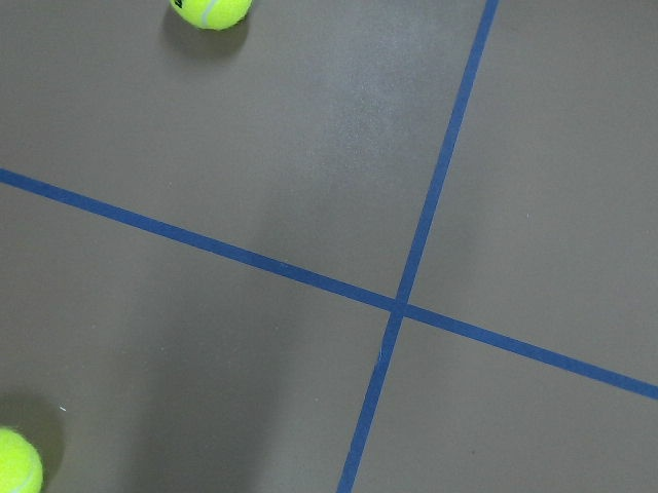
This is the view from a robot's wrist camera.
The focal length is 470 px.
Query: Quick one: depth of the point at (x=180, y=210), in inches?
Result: Looks like 14.3in.
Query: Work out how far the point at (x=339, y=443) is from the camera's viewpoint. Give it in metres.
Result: Maybe 0.346m.
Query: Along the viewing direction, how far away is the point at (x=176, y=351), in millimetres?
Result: I'd say 347mm.
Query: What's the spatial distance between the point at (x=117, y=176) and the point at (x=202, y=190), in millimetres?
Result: Roughly 65mm in a straight line.
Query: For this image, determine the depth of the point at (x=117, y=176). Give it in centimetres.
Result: I'd say 36.4cm.
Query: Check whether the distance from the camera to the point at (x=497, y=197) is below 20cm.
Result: No.
